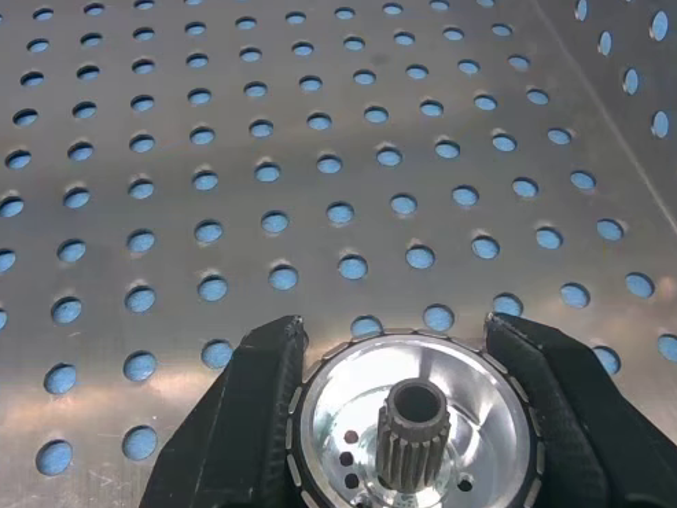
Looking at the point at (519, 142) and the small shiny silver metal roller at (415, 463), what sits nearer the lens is the small shiny silver metal roller at (415, 463).
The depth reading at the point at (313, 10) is 7.5 in.
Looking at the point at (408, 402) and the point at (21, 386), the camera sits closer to the point at (408, 402).
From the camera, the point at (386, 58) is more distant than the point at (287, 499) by 4.1 in.
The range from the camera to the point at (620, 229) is 5.7 in.
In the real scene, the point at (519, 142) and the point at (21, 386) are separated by 5.7 in, point to point.
